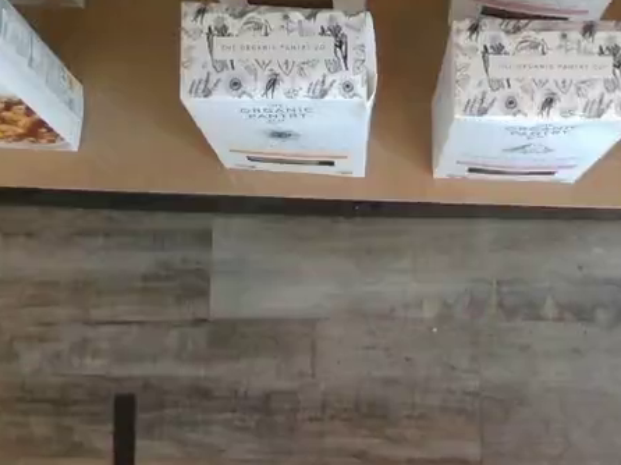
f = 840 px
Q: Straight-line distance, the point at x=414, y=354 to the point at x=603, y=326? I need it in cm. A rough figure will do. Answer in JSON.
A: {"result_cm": 17}
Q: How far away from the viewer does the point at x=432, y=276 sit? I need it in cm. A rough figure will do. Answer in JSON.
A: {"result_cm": 76}
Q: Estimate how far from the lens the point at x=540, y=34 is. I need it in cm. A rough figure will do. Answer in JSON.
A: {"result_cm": 53}
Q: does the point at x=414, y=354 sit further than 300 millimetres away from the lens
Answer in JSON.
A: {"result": true}
